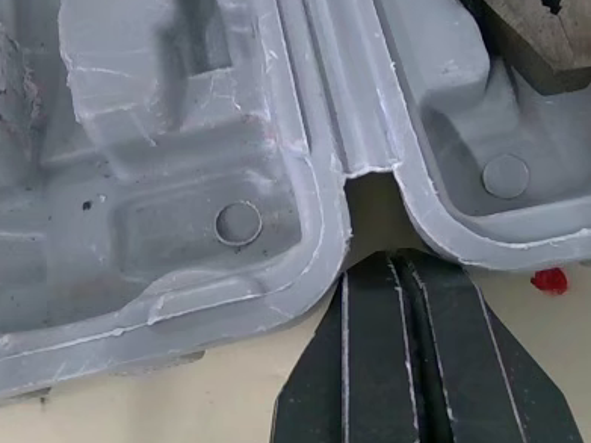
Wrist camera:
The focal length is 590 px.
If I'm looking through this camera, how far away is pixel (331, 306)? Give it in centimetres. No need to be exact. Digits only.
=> 8
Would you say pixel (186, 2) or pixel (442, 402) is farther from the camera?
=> pixel (186, 2)
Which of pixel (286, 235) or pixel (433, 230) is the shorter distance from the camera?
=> pixel (433, 230)
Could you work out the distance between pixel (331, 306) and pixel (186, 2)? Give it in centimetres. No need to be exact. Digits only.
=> 6
